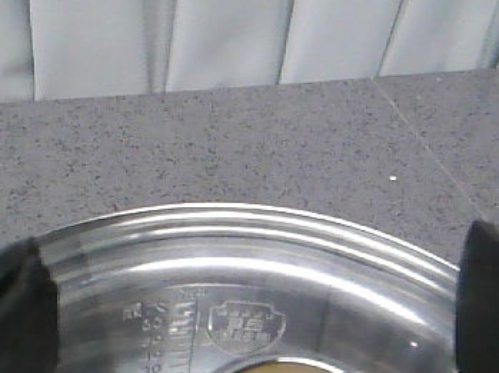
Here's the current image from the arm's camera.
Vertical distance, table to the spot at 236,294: 11.3 centimetres
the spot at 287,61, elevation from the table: 1.9 centimetres
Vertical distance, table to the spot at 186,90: 0.0 centimetres
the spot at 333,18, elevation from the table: 5.9 centimetres
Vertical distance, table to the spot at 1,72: 2.6 centimetres
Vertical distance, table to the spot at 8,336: 22.2 centimetres
